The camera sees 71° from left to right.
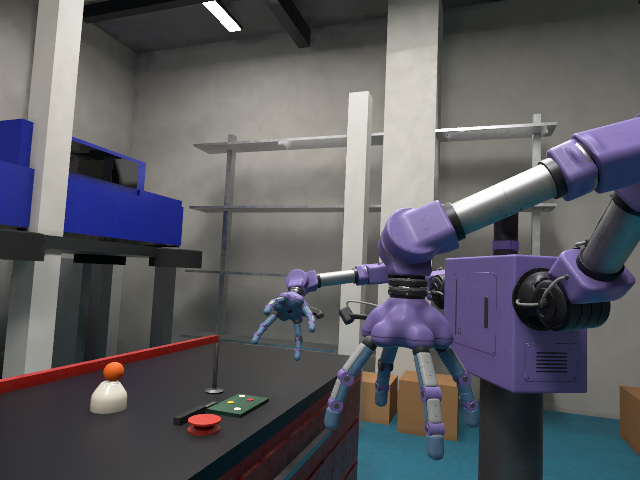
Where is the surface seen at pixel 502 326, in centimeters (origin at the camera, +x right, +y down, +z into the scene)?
(41.4, 19.6, 100.9)

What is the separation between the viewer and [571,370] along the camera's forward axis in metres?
0.98

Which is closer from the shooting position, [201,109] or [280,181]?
[280,181]

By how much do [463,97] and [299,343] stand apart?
4699 mm

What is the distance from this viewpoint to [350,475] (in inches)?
88.50

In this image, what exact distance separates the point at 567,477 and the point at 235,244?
4.53 m

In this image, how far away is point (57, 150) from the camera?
3487mm

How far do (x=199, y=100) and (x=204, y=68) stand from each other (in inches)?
19.22

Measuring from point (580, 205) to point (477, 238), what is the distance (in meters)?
1.12

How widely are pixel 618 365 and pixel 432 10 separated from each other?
4230 millimetres

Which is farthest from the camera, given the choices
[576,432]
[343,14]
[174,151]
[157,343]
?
[174,151]

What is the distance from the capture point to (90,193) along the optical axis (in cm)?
390.5

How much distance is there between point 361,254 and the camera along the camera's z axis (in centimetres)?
387.4

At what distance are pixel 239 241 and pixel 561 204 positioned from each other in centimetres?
401.3

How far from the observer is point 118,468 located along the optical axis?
0.99 meters

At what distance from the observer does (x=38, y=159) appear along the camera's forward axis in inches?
134.01

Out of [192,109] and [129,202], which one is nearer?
[129,202]

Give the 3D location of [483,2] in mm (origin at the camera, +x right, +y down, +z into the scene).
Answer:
(1971, -2863, 5369)

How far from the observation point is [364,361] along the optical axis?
25.87 inches

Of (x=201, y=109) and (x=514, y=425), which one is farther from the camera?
(x=201, y=109)

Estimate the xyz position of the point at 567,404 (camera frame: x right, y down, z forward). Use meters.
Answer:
(2.633, 1.750, 4.737)

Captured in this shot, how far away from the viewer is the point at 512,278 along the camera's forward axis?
98.3 cm

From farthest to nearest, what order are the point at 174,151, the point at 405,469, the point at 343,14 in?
the point at 174,151, the point at 343,14, the point at 405,469
